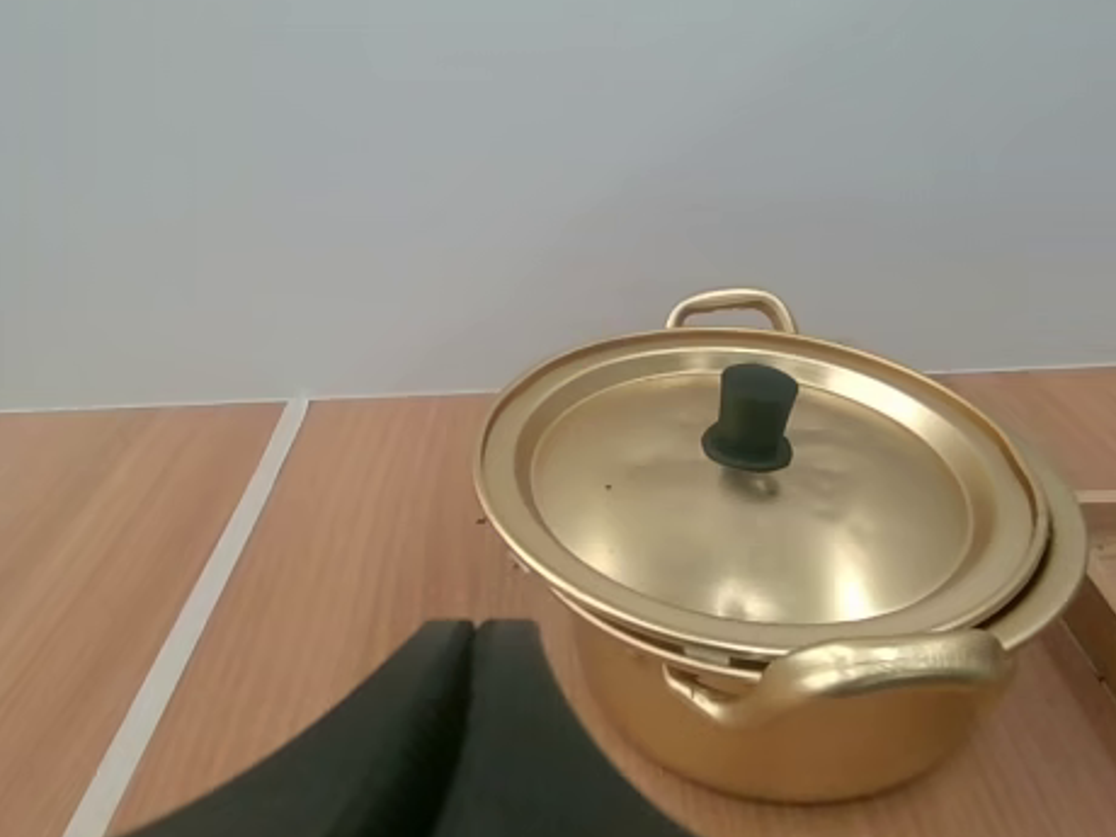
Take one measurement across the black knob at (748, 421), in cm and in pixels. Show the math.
Physical span ≈ 3.1 cm
Endpoints: (745, 468), (753, 364)
Apparent span = √((753 - 745)² + (468 - 364)²) = 104 px
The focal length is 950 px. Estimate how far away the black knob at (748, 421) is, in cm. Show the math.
Depth = focal length · physical span / apparent span = 950 · 3.1 / 104 = 28.3 cm
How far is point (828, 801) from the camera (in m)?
0.265
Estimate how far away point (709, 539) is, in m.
0.259
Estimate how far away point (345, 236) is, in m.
0.462
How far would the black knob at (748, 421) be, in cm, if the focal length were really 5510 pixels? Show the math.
Depth = focal length · physical span / apparent span = 5510 · 3.1 / 104 = 164.2 cm
